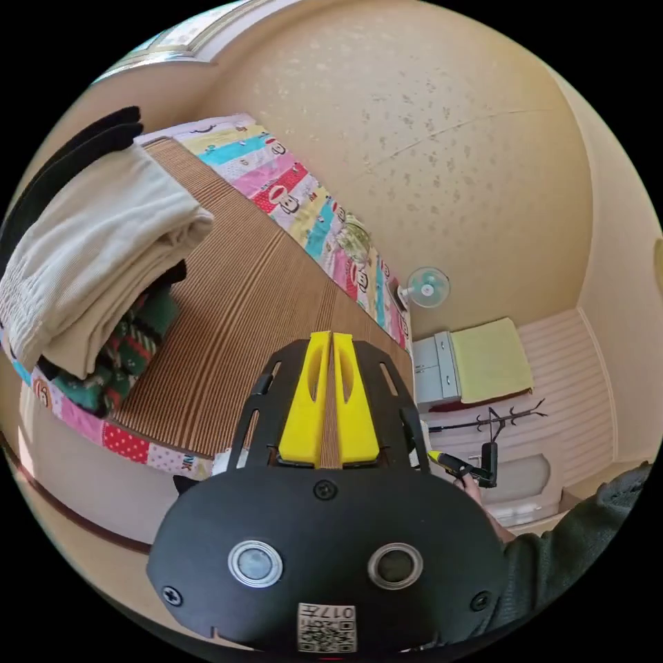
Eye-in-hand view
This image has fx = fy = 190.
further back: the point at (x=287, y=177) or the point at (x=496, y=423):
the point at (x=496, y=423)
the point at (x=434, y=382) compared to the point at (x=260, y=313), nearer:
the point at (x=260, y=313)
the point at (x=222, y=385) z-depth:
0.43 metres
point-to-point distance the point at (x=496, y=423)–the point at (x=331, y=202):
2.87 metres
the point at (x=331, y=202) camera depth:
1.23 metres
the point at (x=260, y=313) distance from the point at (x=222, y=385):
0.25 metres
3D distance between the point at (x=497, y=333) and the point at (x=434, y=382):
1.11 metres
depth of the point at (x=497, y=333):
2.01 metres
